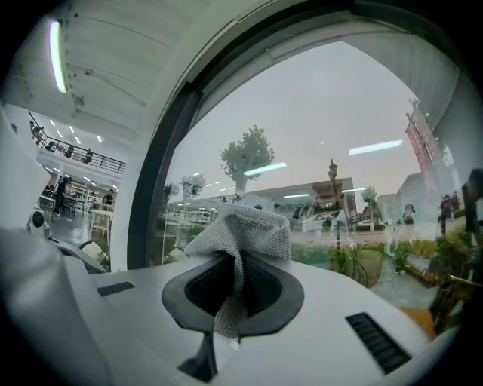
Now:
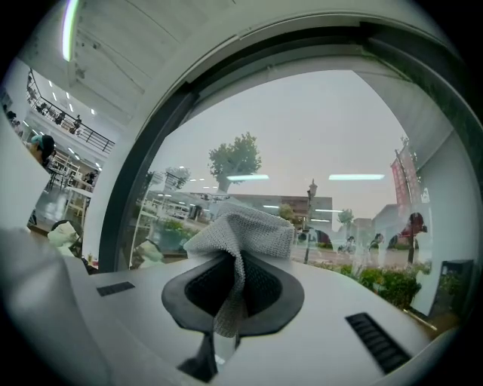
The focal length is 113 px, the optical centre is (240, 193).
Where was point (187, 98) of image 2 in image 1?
[191, 98]
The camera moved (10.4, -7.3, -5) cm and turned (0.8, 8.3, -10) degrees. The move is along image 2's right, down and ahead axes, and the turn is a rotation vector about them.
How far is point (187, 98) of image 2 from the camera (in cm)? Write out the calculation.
Match in image 1: (191, 98)
Lens distortion: too large to triangulate
Depth ~ 89.5 cm
